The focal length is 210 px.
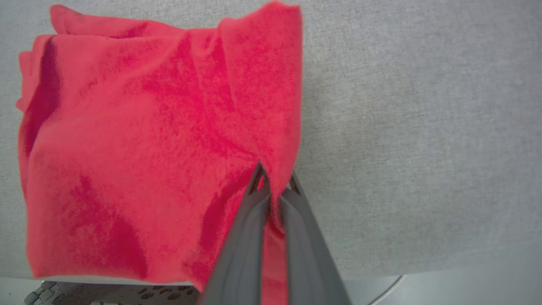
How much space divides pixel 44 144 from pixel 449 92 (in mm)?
284

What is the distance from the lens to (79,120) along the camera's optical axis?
5.66 inches

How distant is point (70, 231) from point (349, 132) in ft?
0.680

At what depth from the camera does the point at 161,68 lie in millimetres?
127

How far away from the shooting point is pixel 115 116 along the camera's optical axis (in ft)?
0.451

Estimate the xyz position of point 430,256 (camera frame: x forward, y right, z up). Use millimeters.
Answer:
(137, 111, -74)

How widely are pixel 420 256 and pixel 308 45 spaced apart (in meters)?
0.167

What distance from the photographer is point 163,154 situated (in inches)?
5.36

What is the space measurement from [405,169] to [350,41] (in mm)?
96

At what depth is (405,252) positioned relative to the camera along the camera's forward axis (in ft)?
0.453

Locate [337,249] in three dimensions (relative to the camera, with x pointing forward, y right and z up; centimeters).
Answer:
(14.3, 4.8, -7.1)

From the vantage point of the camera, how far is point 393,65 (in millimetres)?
139

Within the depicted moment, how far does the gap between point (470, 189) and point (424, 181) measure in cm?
3.3

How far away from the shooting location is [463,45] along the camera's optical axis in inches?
5.30

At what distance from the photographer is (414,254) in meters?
0.138

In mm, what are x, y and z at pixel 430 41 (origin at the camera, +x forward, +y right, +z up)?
(137, 111, 74)

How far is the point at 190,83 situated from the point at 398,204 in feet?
0.519

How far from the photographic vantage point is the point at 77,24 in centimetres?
14.3
